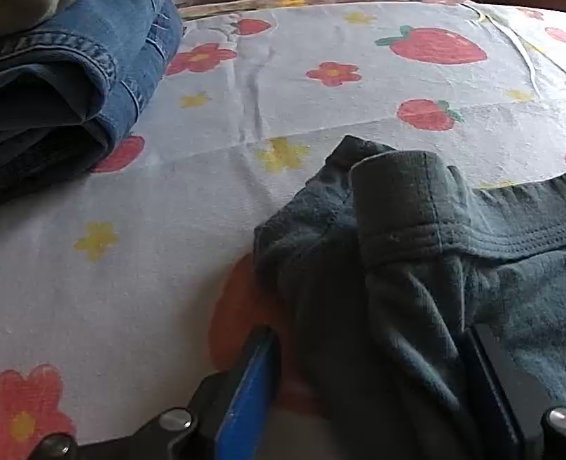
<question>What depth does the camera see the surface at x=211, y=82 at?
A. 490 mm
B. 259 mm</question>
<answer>B</answer>
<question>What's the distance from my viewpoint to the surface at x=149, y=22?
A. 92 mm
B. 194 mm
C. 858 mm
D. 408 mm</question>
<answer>B</answer>
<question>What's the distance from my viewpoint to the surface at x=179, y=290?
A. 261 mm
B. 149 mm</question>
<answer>B</answer>
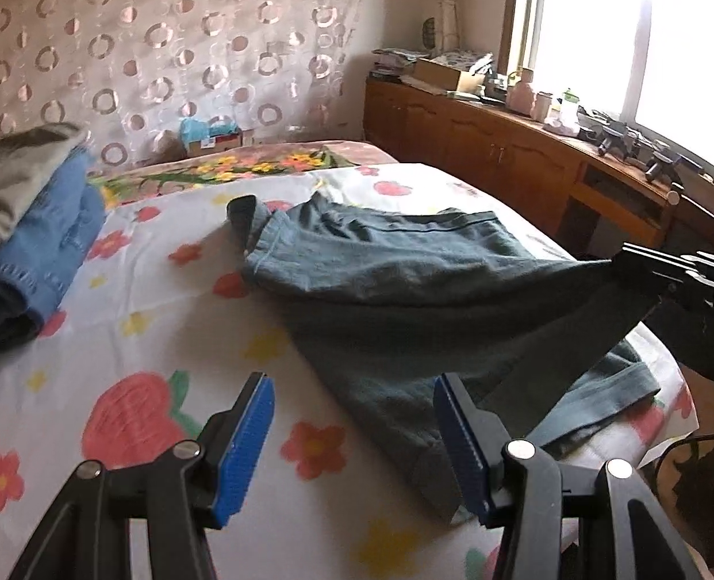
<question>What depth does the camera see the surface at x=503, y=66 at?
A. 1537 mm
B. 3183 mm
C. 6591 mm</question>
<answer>A</answer>
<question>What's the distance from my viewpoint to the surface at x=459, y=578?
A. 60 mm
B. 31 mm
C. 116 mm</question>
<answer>C</answer>
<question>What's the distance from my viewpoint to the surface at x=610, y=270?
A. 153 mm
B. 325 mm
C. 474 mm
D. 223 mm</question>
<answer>A</answer>
